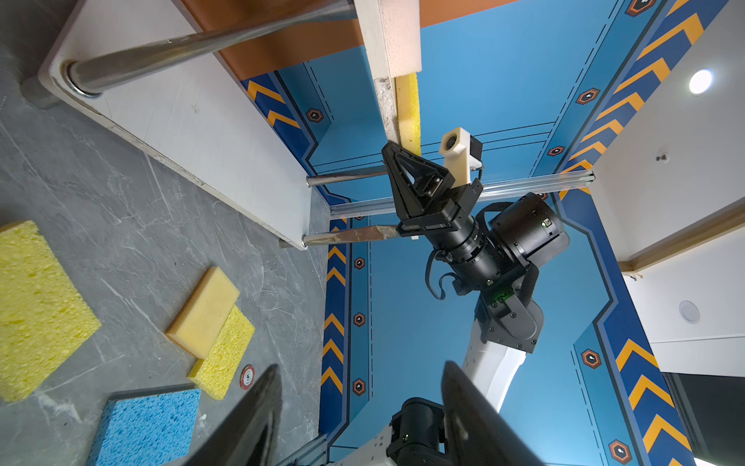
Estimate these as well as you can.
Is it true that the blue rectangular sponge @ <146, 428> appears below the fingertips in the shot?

yes

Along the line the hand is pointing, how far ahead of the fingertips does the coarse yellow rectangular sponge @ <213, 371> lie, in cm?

22.2 centimetres

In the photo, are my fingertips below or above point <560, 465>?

above

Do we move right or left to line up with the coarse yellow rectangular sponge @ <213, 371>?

left

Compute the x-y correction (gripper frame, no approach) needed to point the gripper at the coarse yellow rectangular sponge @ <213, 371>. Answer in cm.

left: 23.7 centimetres; down: 29.4 centimetres

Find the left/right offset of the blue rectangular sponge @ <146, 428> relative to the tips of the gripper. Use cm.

left: 26.0 centimetres

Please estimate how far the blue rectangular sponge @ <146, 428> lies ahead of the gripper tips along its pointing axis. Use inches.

4.8 inches

